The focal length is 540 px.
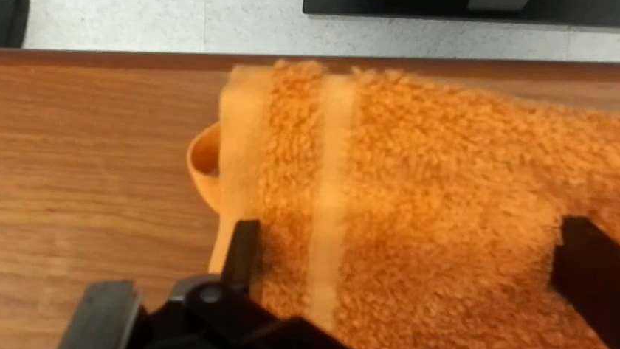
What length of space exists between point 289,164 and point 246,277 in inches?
1.94

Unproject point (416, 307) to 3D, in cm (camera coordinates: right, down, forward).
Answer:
(3.3, 4.1, 16.4)

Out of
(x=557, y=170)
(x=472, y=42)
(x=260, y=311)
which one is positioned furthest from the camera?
(x=472, y=42)

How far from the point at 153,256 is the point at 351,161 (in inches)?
4.03

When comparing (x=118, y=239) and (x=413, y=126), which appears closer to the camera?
(x=413, y=126)

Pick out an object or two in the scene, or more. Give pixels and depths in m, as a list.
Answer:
- orange cloth [469, 209]: 0.161 m

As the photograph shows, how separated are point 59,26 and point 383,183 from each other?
1043 mm

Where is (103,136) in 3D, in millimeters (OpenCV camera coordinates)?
(-85, -15, 224)

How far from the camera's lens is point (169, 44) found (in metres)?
0.992

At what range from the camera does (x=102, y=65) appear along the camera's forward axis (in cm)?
21.9

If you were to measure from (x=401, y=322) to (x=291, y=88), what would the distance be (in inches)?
3.12

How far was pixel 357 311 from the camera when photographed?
16.6 cm

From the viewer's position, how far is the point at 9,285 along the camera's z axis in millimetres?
229

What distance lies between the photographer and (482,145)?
160mm

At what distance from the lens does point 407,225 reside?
0.163 m

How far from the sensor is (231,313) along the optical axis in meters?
0.107

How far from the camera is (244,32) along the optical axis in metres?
0.963

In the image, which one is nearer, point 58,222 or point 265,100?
point 265,100
